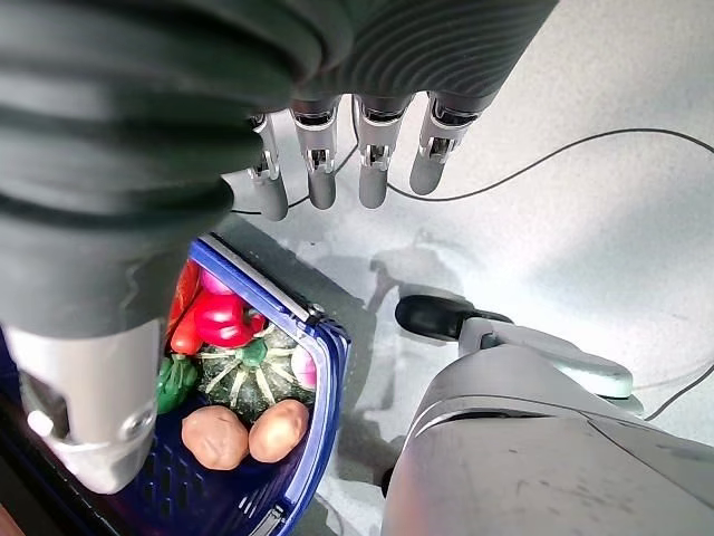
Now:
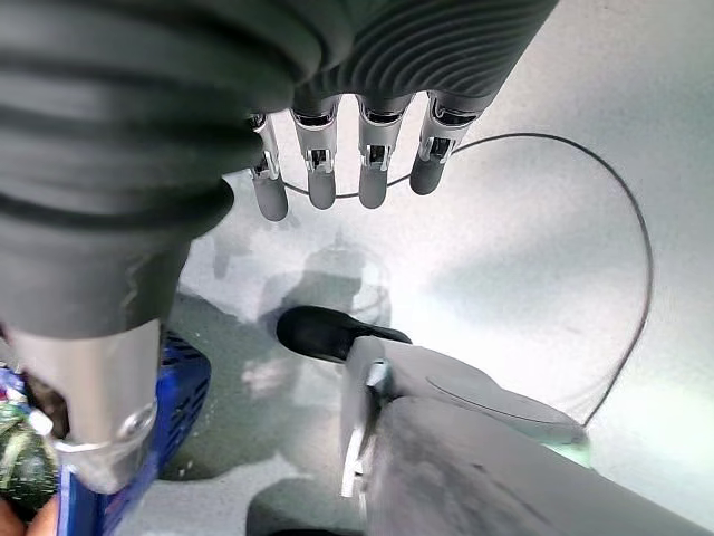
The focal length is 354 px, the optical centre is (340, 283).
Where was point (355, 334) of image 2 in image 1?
[463, 317]
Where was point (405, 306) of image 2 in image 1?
[509, 294]
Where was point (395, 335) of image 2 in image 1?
[499, 317]
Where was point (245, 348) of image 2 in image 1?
[370, 324]
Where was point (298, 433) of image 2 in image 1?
[412, 395]
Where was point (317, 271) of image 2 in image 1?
[427, 264]
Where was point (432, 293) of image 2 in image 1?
[533, 281]
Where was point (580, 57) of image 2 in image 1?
[690, 51]
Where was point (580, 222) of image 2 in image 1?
[690, 213]
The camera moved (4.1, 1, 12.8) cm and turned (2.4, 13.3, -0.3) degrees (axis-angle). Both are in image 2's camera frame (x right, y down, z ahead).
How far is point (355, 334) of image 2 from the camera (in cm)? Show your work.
In image 1: (463, 317)
Lens distortion: small
Without the rotation = (463, 317) rotated by (-2.4, -13.3, 0.3) degrees = (376, 330)
Parallax in x = 376 − 355 = 21 px
Pixels from centre = 376 − 340 = 36 px
Depth = (focal length × move right − pixels from centre × move ahead) ÷ parallax = (354 × 4.1 − 36 × 12.8) ÷ 21 = (1451.4 − 460.8) ÷ 21 = 990.6 ÷ 21 = 47.2 cm
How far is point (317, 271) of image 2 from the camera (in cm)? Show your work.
In image 1: (427, 264)
Lens distortion: small
Without the rotation = (427, 264) rotated by (-2.4, -13.3, 0.3) degrees = (343, 279)
Parallax in x = 343 − 317 = 26 px
Pixels from centre = 343 − 340 = 3 px
Depth = (focal length × move right − pixels from centre × move ahead) ÷ parallax = (354 × 4.1 − 3 × 12.8) ÷ 26 = (1451.4 − 38.4) ÷ 26 = 1413 ÷ 26 = 54.3 cm
